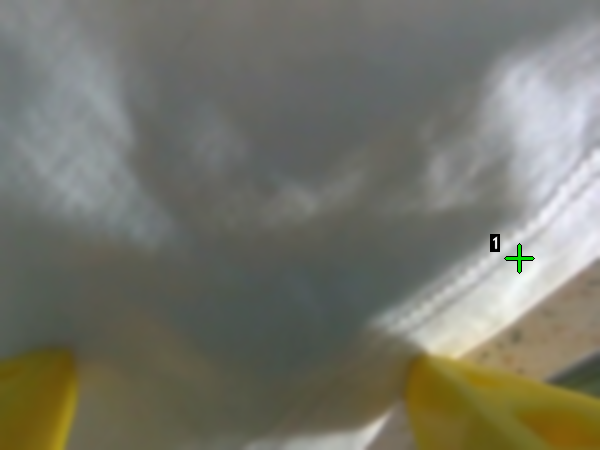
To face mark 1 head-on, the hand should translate 4.8 centimeters right and 2.9 centimeters up.
